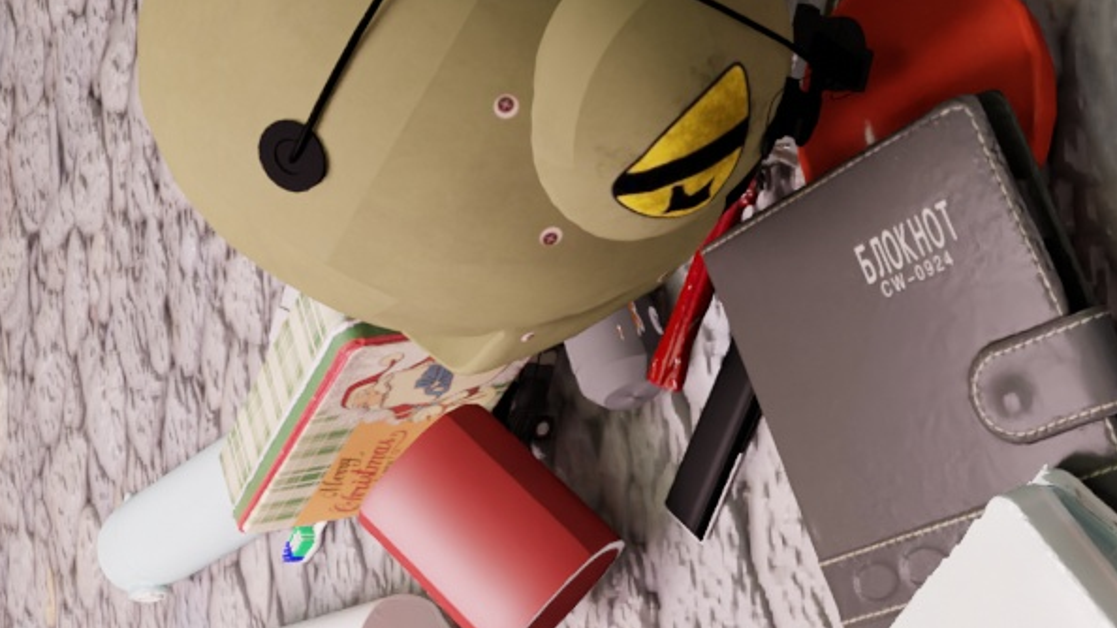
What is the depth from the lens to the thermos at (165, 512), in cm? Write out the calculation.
Opposite edges: (103, 574), (231, 492)
Physical span across the line of sight ≈ 9.8 cm
Apparent span = √((231 − 103)² + (574 − 492)²) = 152 px
Focal length ≈ 1730 px
Distance from the camera = focal length × physical span / apparent span = 1730 × 9.8 / 152 = 111.5 cm
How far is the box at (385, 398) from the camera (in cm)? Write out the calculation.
Opposite edges: (274, 329), (502, 396)
Physical span across the line of sight ≈ 11.6 cm
Apparent span = √((502 − 274)² + (396 − 329)²) = 238 px
Distance from the camera = focal length × physical span / apparent span = 1730 × 11.6 / 238 = 84.3 cm
